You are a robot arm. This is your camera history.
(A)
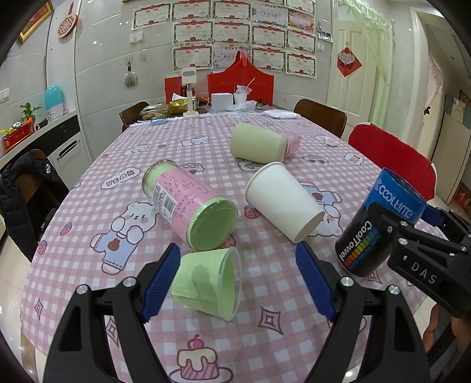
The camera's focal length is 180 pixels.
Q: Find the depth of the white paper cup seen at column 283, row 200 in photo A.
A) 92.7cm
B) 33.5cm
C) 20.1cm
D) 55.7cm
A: C
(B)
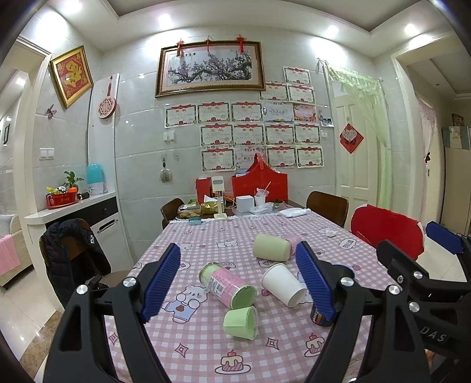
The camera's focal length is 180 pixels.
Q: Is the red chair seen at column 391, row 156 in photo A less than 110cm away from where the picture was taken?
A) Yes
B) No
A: A
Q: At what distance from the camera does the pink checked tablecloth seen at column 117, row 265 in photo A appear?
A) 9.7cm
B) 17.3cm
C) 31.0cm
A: B
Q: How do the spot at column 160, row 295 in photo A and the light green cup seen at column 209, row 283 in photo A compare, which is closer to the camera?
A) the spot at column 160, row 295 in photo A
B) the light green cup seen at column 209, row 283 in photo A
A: A
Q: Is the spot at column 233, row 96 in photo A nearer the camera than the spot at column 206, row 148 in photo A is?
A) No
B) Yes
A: A
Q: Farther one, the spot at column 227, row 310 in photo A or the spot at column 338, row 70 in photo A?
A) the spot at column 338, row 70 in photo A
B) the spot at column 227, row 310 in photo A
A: A
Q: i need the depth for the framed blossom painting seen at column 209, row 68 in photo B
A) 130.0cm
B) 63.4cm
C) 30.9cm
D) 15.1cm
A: A
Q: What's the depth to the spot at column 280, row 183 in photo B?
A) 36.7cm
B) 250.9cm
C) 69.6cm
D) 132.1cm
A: D
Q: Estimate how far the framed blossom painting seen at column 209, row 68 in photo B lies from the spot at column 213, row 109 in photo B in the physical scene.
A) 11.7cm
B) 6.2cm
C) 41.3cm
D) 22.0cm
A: C
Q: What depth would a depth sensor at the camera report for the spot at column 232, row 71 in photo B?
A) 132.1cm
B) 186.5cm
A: A
